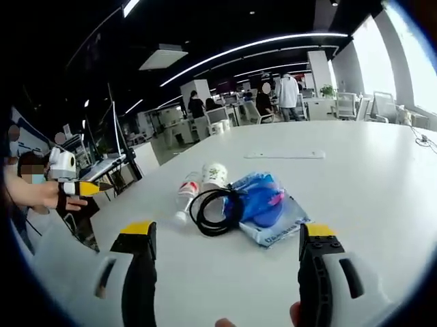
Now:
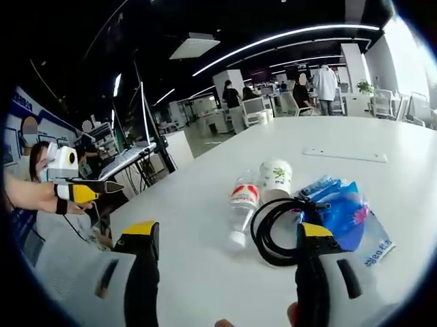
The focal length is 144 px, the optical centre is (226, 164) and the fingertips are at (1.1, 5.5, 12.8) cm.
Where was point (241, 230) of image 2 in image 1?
[183, 211]
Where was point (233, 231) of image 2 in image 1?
[177, 211]
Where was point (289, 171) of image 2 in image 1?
[223, 171]
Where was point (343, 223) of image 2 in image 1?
[261, 206]
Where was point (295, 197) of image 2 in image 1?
[222, 188]
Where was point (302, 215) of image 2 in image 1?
[225, 200]
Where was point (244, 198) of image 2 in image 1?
[186, 190]
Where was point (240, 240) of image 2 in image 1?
[182, 216]
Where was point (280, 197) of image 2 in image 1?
[211, 189]
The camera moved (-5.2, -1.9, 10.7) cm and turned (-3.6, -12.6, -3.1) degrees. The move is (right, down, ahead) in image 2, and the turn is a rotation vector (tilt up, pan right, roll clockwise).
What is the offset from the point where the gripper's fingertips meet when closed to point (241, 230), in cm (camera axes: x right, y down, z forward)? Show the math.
Same point in image 1: (183, 211)
Lens distortion: small
With the camera's turn undone = (183, 211) rotated by (3.6, 12.6, 3.1) degrees = (214, 198)
Shift in y = 198 - 230 = -32 px
Pixels from centre = 198 - 164 = 34 px
Depth = (focal length * move down - pixels from centre * move ahead) / shift = (144 * (-1.9) - 34 * 10.7) / (-32) = (-273.6 - 363.8) / (-32) = -637.4 / (-32) = 19.9 cm
Right of the camera: about 2.3 cm
Down from the camera: about 10.0 cm
From the fingertips = (right, down, depth) - fingertips = (2.3, 10.0, 19.9) - (1.1, 5.5, 12.8) = (1.2, 4.5, 7.1) cm
Would the fingertips close on that exact spot? no
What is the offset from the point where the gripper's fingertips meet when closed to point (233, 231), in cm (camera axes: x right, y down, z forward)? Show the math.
Same point in image 1: (177, 211)
Lens distortion: small
With the camera's turn undone = (177, 211) rotated by (3.6, 12.6, 3.1) degrees = (209, 197)
Shift in y = 197 - 231 = -34 px
Pixels from centre = 197 - 164 = 33 px
Depth = (focal length * move down - pixels from centre * move ahead) / shift = (144 * (-1.9) - 33 * 10.7) / (-34) = (-273.6 - 353.1) / (-34) = -626.7 / (-34) = 18.4 cm
Right of the camera: about 1.0 cm
Down from the camera: about 9.3 cm
From the fingertips = (right, down, depth) - fingertips = (1.0, 9.3, 18.4) - (1.1, 5.5, 12.8) = (-0.1, 3.8, 5.6) cm
Would the fingertips close on that exact spot? no
